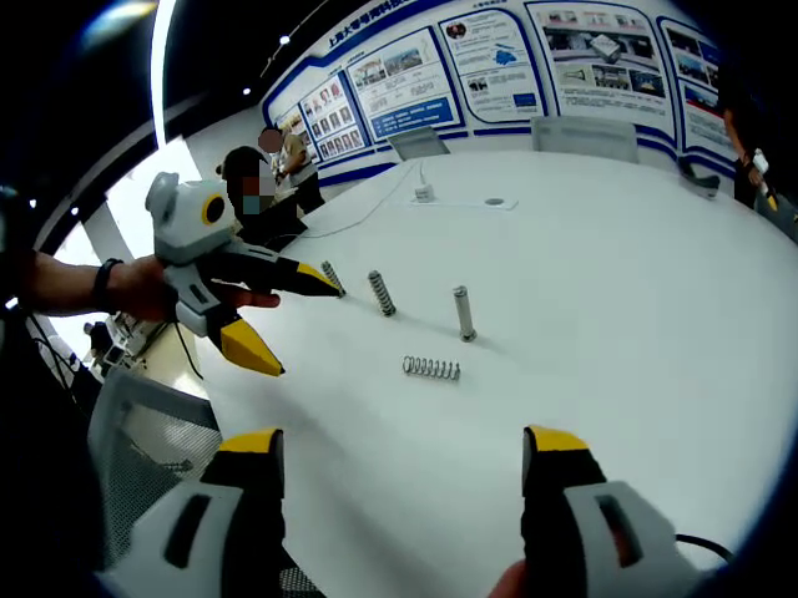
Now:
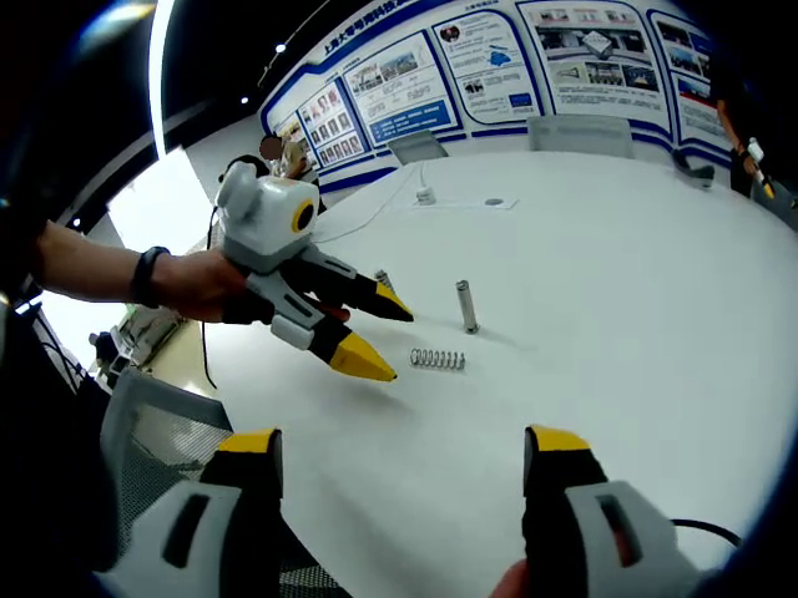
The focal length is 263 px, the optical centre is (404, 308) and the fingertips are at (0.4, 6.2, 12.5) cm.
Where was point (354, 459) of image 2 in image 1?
[352, 461]
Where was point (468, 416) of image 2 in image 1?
[462, 427]
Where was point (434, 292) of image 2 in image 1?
[431, 296]
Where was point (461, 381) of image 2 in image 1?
[456, 389]
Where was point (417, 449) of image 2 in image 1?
[414, 454]
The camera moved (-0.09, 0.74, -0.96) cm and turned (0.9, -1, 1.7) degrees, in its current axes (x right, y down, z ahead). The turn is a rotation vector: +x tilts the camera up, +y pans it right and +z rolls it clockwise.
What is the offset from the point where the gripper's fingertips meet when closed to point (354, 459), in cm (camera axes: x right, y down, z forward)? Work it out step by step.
Same point in image 1: (352, 461)
Lens distortion: too large to triangulate
Depth by eye ≈ 19.3 cm
Right of the camera ≈ -4.2 cm
Down from the camera ≈ 12.7 cm
Offset = (right, down, depth) − fingertips = (-4.2, 12.7, 19.3) − (0.4, 6.2, 12.5) = (-4.6, 6.5, 6.8) cm
Between the fingers? no
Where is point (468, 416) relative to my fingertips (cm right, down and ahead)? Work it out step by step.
Same point in image 1: (462, 427)
Lens distortion: too large to triangulate
Depth by eye ≈ 19.3 cm
Right of the camera ≈ 5.1 cm
Down from the camera ≈ 8.6 cm
Offset = (right, down, depth) − fingertips = (5.1, 8.6, 19.3) − (0.4, 6.2, 12.5) = (4.7, 2.4, 6.8) cm
Between the fingers? no
